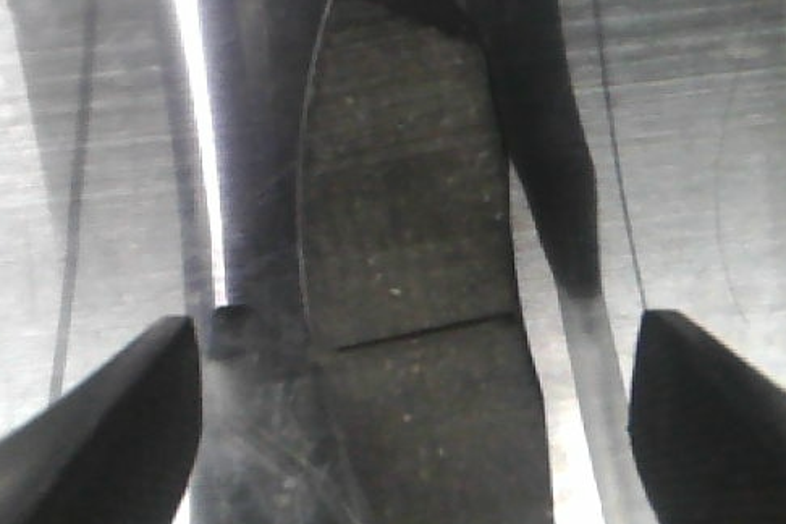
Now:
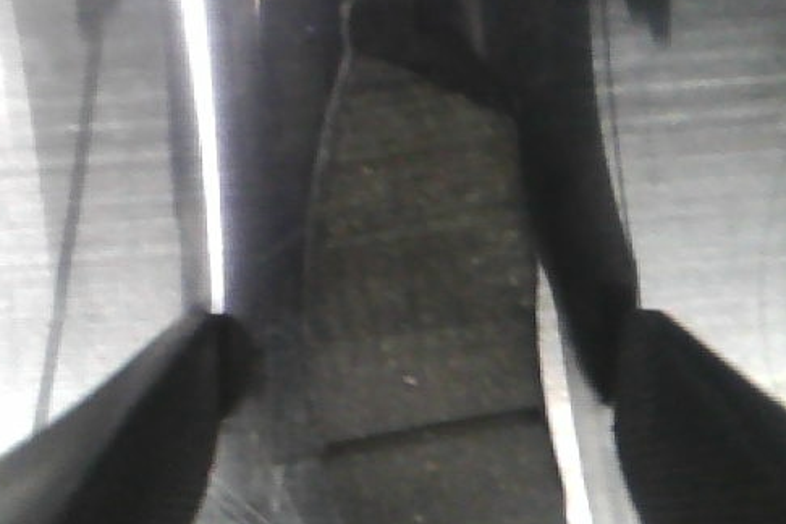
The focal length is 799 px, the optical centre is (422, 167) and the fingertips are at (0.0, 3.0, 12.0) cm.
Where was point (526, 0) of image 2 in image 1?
out of view
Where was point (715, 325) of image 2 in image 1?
[675, 237]
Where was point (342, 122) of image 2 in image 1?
[325, 58]
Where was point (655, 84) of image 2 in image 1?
[613, 16]
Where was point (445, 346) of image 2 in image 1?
[426, 259]
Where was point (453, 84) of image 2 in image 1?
[426, 19]
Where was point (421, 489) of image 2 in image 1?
[408, 390]
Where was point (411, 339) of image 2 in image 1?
[395, 254]
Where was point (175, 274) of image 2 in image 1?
[177, 208]
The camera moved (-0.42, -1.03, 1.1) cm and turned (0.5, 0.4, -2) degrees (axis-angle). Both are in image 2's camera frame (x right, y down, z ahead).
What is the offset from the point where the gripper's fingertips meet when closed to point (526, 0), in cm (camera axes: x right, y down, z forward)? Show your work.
Match in image 1: out of view, so can't triangulate
Depth by eye ≈ 12.0 cm
Right of the camera = (x - centre x) * depth / focal length = (526 - 422) * 12.0 / 799 = 1.6 cm
Down from the camera = (y - centre y) * depth / focal length = (0 - 167) * 12.0 / 799 = -2.5 cm
From the fingertips = (right, down, depth) - fingertips = (1.6, -2.5, 12.0) - (0.0, 3.0, 12.0) = (1.6, -5.5, 0.0) cm
If I closed now, would that point be between the fingertips? no
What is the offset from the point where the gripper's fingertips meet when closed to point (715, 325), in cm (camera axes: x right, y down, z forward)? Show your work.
Match in image 1: (675, 237)
Lens distortion: small
Corrected for the turn = (675, 237) rotated by (-0.5, -0.4, 2) degrees = (666, 253)
Shift in y = 253 - 325 = -72 px
Pixels from centre = 253 - 167 = 86 px
Depth = (focal length * move down - pixels from centre * move ahead) / shift = (799 * (-1.03) - 86 * 1.1) / (-72) = (-822.97 - 94.6) / (-72) = -917.57 / (-72) = 12.7 cm
Right of the camera = (x - centre x) * depth / focal length = (715 - 422) * 12.7 / 799 = 4.7 cm
Down from the camera = (y - centre y) * depth / focal length = (325 - 167) * 12.7 / 799 = 2.5 cm
From the fingertips = (right, down, depth) - fingertips = (4.7, 2.5, 12.7) - (0.0, 3.0, 12.0) = (4.7, -0.5, 0.7) cm
If I closed now, would that point be between the fingertips? maybe
